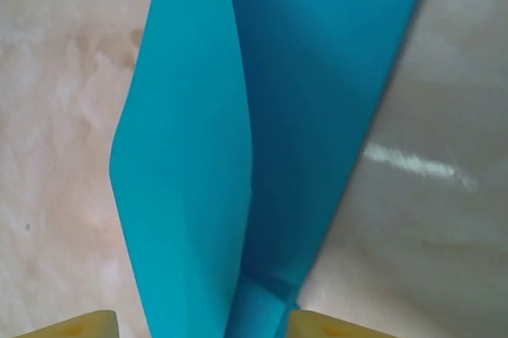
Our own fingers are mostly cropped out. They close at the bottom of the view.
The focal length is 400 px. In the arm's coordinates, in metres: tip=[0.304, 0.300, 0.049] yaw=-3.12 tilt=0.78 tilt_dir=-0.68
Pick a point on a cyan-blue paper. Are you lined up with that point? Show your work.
Cyan-blue paper: at (274, 34)
Spot straight below the gripper: (276, 294)
Error right in the image ≈ 0.003 m
Error up in the image ≈ 0.080 m
Image right, in the arm's axes = (cos(yaw), sin(yaw)) = (cos(-3.12), sin(-3.12)) = (-1.000, -0.022)
Image up, in the arm's axes = (-sin(yaw), cos(yaw)) = (0.022, -1.000)
Move = error right × image right + error up × image up = 0.003 × (-1.000, -0.022) + 0.080 × (0.022, -1.000) = (-0.001, -0.080) m
New position = tip + move = (0.304, 0.300) + (-0.001, -0.080) = (0.303, 0.220) m
Length of the move = √((-0.001)² + (-0.080)²) = 0.080 m
Lined up (within 0.02 m)? 0.080 ≥ 0.02, so no
